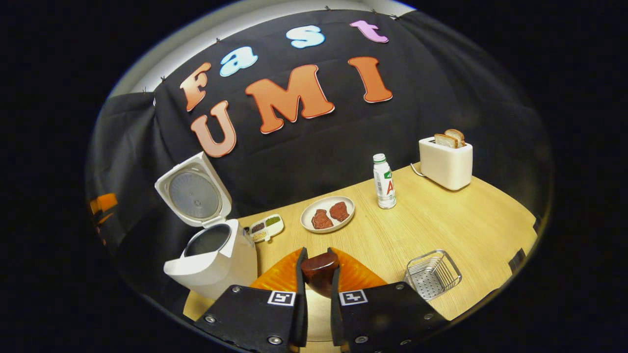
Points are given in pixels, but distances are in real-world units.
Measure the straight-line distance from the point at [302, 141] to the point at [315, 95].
25.3 centimeters.

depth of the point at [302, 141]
71.0 centimeters.

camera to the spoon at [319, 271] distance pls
9.5 centimeters.

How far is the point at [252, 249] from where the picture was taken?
38.6 centimeters.

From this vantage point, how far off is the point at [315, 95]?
62.2 centimeters.

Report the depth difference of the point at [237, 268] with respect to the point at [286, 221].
-34.0 centimeters.

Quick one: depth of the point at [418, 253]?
25.1 centimeters.

